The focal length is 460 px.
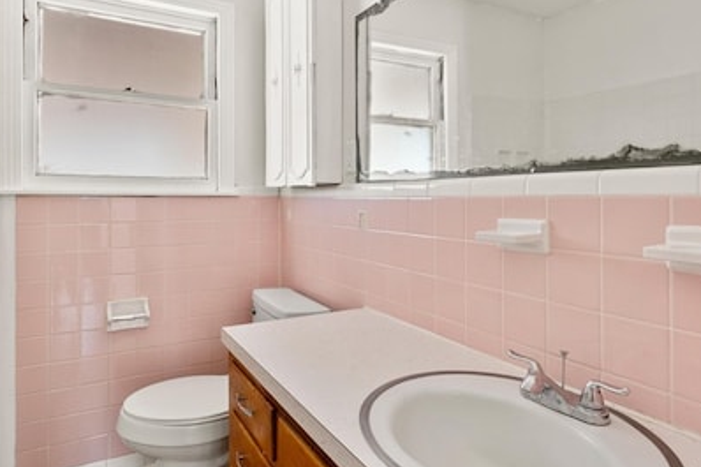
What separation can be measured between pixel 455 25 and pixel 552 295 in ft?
2.44

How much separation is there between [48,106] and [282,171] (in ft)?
3.41

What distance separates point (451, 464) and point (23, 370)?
5.50 ft

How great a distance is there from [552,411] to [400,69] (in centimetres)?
105

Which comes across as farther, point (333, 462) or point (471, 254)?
point (471, 254)

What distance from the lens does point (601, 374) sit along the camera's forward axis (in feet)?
3.16

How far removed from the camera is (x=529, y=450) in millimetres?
941

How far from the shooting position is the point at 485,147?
1189mm

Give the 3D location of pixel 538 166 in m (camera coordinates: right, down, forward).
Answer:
(0.41, -0.15, 1.06)

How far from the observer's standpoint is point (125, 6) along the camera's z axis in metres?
1.89

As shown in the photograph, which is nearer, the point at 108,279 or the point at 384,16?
the point at 384,16

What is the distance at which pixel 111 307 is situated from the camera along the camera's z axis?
1.87 meters

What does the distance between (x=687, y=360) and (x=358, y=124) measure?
3.83ft

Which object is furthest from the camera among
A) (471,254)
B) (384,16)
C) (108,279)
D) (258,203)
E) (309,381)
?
(258,203)

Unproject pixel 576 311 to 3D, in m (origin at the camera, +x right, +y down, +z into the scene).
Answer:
(0.45, 0.15, 1.00)

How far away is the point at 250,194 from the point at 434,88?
1150 millimetres

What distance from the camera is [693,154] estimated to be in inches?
32.0

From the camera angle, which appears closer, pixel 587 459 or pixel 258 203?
pixel 587 459

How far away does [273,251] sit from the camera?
2.27 metres

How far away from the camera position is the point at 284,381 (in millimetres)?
993

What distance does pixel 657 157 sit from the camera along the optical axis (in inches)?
33.7

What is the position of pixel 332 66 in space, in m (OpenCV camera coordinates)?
(-0.08, -0.65, 1.71)

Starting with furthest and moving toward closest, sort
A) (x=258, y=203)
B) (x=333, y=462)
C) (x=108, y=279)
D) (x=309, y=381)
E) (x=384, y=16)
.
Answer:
(x=258, y=203) > (x=108, y=279) > (x=384, y=16) > (x=309, y=381) > (x=333, y=462)
